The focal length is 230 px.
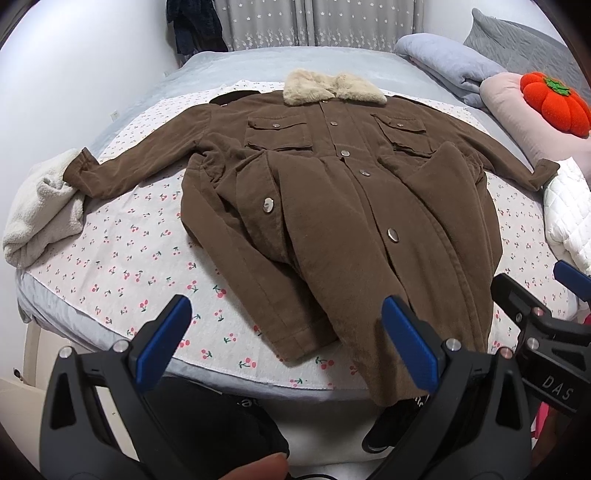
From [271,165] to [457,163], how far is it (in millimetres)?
222

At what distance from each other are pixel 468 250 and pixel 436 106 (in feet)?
2.090

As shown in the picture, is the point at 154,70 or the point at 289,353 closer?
the point at 289,353

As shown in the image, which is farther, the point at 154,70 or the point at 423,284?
the point at 154,70

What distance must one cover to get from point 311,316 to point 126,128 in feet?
2.559

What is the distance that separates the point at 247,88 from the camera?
1.987 feet

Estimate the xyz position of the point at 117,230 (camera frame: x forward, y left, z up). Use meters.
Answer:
(0.306, 0.286, 0.005)

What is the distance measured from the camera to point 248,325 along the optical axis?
0.737 ft

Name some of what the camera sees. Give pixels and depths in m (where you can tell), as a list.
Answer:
- white fleece garment (40, 214)
- brown corduroy coat (332, 207): 0.191 m
- cream fur collar (332, 89): 0.455 m
- cherry-print sheet (140, 251): 0.282 m

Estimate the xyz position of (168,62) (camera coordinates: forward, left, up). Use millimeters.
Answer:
(1574, 1203, 1730)

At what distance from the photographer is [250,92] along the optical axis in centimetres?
48.2

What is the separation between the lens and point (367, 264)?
16.1 cm

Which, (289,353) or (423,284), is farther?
(289,353)

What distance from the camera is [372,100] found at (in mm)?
430

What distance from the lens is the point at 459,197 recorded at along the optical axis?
18.3 centimetres

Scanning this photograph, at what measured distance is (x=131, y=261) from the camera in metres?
0.273

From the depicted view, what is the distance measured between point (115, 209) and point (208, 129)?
0.769 feet

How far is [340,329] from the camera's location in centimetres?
14.9
